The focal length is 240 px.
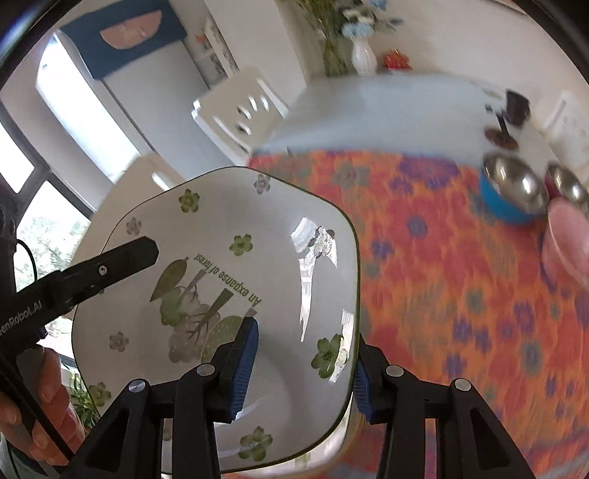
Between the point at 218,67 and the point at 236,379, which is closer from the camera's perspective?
the point at 236,379

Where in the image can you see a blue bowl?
(511, 192)

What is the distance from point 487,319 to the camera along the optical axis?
18.9 cm

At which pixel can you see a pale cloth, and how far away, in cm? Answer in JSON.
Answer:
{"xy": [369, 116], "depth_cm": 50.1}

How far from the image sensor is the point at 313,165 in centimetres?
41.8

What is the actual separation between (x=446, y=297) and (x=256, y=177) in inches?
9.18

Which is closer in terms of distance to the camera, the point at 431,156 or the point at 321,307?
the point at 321,307

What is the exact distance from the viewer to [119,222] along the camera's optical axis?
0.499 feet

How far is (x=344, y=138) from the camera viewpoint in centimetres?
46.0

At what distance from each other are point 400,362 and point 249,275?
18.1 centimetres

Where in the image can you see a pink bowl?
(572,246)

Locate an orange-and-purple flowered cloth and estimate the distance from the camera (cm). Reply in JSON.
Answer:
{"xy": [446, 281], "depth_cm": 23.3}

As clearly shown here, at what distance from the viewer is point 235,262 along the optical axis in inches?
5.73

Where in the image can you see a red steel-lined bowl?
(568, 189)

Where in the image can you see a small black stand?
(515,104)

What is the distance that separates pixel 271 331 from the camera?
0.119 meters

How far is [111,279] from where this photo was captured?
102 mm

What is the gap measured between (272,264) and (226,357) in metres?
0.066

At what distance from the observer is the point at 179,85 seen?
0.831m

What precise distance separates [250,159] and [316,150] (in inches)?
5.74

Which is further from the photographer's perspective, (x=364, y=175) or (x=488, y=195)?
(x=364, y=175)

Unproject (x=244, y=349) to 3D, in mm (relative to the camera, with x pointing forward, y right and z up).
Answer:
(88, -21, -44)

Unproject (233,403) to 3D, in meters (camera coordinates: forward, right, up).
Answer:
(0.063, -0.020, -0.054)
